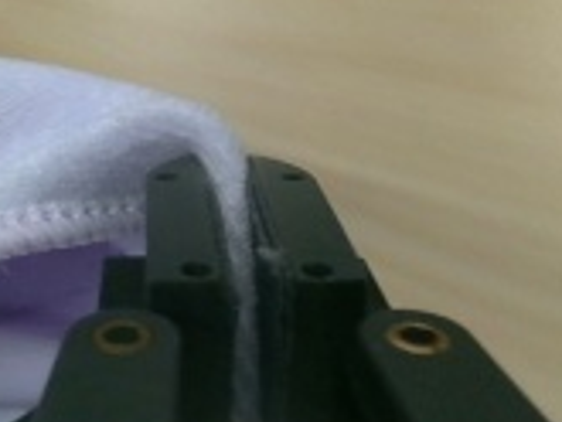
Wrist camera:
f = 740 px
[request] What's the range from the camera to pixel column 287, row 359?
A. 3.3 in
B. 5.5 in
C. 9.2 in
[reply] A.
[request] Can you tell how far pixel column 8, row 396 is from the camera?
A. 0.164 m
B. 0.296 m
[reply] A.
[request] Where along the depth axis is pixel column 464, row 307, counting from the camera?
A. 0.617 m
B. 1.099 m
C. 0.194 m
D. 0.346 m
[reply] C.
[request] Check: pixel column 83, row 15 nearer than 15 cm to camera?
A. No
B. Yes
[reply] A.
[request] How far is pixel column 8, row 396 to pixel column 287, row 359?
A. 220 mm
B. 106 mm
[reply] B.
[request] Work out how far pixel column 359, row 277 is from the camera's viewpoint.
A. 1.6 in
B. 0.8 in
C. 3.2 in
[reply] C.
